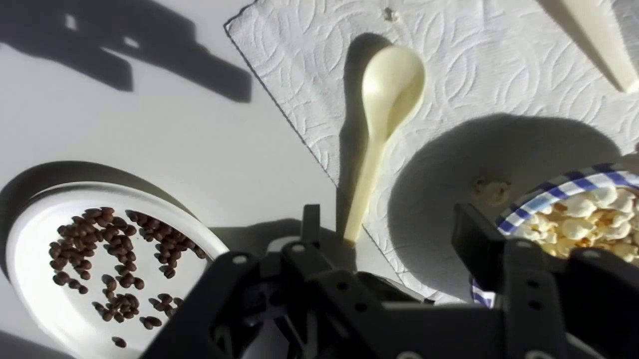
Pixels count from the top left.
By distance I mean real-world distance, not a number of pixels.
Prompt: From pixel (x=466, y=257), how far is pixel (x=237, y=207)? No need to be exact.
Response: 18 cm.

Prompt: So how far away from us is pixel (x=145, y=71) in this picture? No need to be exact.
Response: 24 cm.

Prompt: Which is farther from the spot the photo was taken from, pixel (x=466, y=257) or pixel (x=161, y=177)?
Response: Pixel (x=161, y=177).

Prompt: Pixel (x=82, y=258) — depth? No need to be exact.
Response: 32 cm.

Prompt: How far off is pixel (x=223, y=129) from whoever took this picture? No need to be exact.
Response: 25 cm.

